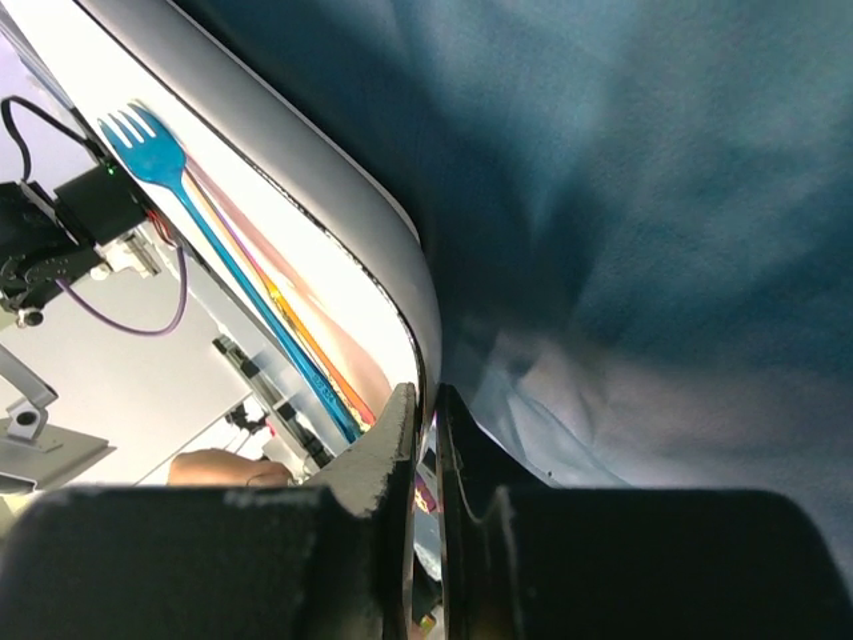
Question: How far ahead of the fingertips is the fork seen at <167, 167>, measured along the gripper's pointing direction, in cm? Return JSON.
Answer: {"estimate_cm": 10.8}

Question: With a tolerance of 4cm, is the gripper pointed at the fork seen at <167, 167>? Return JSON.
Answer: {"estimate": false}

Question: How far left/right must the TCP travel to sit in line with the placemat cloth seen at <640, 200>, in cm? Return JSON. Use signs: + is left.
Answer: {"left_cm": -3.4}

